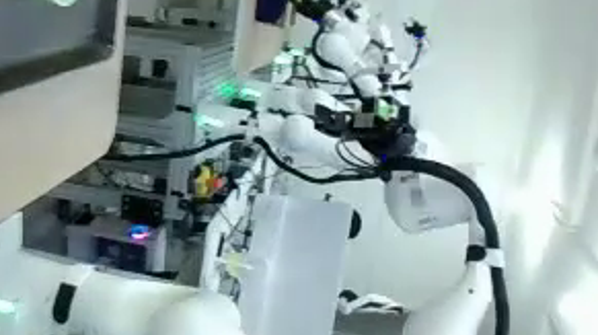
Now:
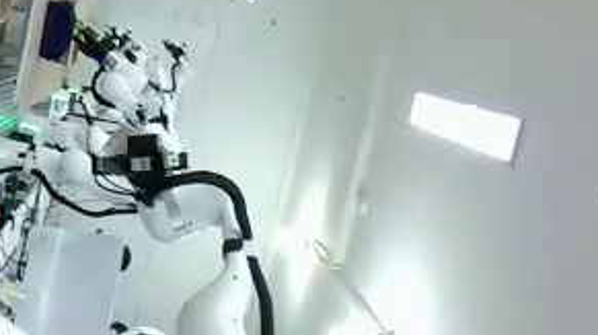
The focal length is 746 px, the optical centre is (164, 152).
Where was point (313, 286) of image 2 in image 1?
[549, 251]
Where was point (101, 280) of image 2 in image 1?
[329, 250]
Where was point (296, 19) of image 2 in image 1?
out of view
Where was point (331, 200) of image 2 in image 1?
[567, 157]
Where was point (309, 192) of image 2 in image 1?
[544, 148]
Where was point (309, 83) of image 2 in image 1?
[537, 34]
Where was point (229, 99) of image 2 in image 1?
[456, 55]
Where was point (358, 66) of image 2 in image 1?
[586, 15]
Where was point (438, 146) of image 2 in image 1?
out of view
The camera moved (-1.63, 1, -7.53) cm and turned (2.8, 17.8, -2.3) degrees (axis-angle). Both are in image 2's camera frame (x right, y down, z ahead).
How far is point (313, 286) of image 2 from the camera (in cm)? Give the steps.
Match in image 1: (549, 251)
Lens distortion: too large to triangulate
Depth by eye ~ 425.7 cm
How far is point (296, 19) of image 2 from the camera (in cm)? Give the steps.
Match in image 1: out of view, so can't triangulate
Depth by eye ~ 506.6 cm
